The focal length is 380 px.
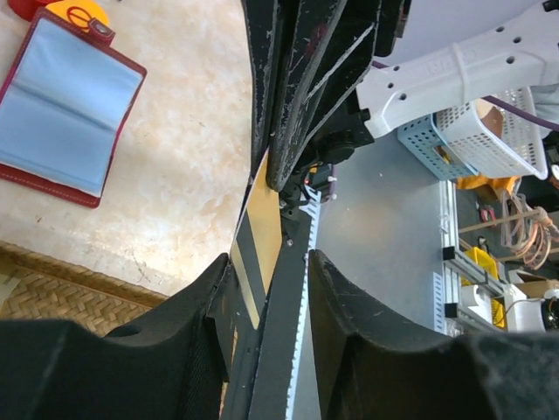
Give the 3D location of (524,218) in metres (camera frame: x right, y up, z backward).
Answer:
(1.581, -0.054, -2.449)

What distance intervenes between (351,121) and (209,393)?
0.39 m

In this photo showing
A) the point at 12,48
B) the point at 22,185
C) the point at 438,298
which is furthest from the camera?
the point at 438,298

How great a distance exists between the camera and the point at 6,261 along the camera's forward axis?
27.2cm

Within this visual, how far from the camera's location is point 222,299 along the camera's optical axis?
9.7cm

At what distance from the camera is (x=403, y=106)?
1.351 feet

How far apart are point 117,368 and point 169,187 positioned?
389mm

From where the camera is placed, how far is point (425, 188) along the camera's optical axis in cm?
85.2

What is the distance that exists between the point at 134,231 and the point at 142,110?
0.14 meters

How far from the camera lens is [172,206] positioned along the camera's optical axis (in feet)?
1.34

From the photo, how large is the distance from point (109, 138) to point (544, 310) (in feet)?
3.37

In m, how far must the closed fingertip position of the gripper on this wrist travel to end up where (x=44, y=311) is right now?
0.25

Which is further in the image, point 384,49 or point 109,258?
point 109,258

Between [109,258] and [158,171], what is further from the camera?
[158,171]

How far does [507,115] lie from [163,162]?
842 mm

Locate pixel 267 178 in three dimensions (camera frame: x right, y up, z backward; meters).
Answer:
(-0.005, 0.013, -0.154)

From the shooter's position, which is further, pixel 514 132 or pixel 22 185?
pixel 514 132

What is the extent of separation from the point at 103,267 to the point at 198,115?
0.22 metres

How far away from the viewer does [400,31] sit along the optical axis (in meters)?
0.17

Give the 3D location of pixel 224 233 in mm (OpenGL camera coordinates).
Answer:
(-66, -28, -449)

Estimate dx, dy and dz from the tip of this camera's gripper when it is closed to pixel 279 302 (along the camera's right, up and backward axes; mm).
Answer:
(2, -96, -323)

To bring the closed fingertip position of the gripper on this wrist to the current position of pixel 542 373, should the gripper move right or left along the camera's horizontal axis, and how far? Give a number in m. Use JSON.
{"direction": "right", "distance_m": 0.025}

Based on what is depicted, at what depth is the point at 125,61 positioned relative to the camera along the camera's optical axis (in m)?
0.36

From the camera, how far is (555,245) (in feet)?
8.59

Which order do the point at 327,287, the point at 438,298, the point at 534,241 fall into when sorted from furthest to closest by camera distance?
the point at 534,241
the point at 438,298
the point at 327,287

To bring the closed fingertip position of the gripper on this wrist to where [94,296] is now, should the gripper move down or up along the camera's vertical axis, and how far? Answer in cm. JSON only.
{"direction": "down", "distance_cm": 5.7}

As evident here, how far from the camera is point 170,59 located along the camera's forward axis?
1.510 feet
